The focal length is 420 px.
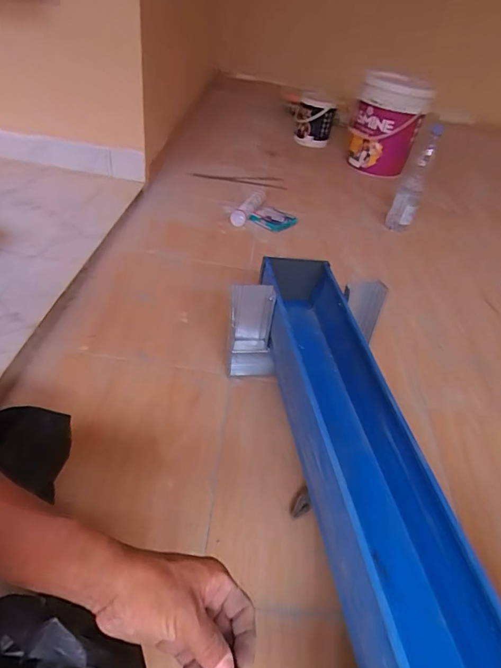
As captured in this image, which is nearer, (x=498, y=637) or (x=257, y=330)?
(x=498, y=637)

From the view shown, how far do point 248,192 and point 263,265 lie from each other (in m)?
0.75

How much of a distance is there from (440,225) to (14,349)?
1214 millimetres

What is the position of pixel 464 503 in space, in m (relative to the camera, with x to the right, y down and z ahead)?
(0.371, 0.293, 0.720)

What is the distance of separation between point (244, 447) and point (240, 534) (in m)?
0.13

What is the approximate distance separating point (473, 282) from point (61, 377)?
94.0cm

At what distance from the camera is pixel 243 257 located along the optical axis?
3.639ft

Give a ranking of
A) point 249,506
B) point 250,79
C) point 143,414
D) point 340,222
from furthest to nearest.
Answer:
point 250,79 → point 340,222 → point 143,414 → point 249,506

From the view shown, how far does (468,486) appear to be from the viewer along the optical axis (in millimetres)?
734

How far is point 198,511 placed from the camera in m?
0.64

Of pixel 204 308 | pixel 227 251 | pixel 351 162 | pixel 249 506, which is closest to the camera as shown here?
pixel 249 506

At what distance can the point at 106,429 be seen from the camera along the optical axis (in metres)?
0.72

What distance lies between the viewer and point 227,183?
146.6 centimetres

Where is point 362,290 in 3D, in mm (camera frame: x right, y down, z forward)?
(204, -79, 757)

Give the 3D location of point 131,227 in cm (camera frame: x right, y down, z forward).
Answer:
(-31.5, -28.1, 110.1)

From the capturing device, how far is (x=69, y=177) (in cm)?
130.2

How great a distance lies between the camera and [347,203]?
1453mm

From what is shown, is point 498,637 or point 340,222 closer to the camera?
point 498,637

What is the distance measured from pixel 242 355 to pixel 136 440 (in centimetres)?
25.3

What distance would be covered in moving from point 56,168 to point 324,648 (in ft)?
4.52

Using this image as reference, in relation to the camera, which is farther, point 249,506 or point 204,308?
point 204,308

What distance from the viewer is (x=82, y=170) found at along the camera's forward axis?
4.233 ft

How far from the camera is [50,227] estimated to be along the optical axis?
1.08 meters
